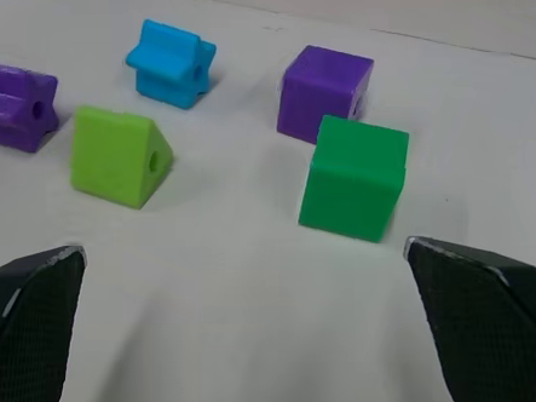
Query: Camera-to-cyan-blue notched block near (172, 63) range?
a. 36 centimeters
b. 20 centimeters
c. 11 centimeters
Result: b
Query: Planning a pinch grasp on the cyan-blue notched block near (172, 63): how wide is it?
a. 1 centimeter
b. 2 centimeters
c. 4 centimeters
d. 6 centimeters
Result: c
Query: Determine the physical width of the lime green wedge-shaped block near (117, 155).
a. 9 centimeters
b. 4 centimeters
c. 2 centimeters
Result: b
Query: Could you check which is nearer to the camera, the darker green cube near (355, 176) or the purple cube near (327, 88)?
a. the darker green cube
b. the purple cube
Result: a
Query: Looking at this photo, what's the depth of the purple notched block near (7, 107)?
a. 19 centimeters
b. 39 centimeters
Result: a
